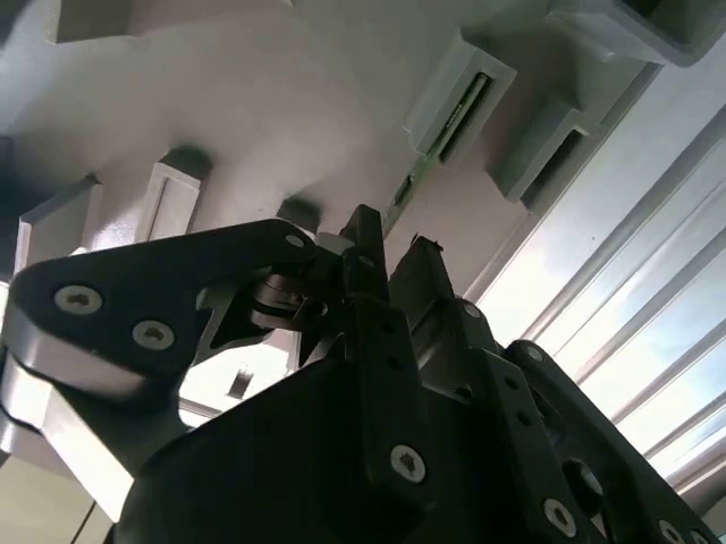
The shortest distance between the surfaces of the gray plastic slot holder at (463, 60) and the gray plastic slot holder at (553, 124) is 2.0 centimeters.
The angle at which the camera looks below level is 58 degrees.
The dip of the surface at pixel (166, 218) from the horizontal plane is 4 degrees.
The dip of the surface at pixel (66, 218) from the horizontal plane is 88 degrees.
